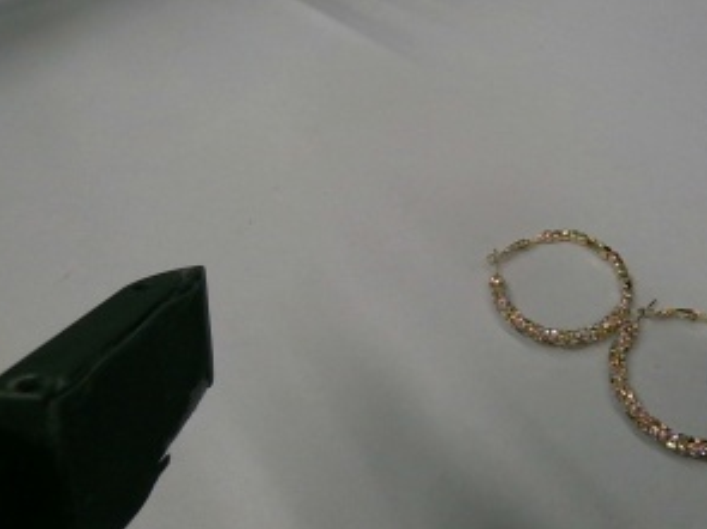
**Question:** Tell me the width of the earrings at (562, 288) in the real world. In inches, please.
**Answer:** approximately 1.7 inches

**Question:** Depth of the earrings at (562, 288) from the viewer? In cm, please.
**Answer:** approximately 16.3 centimeters

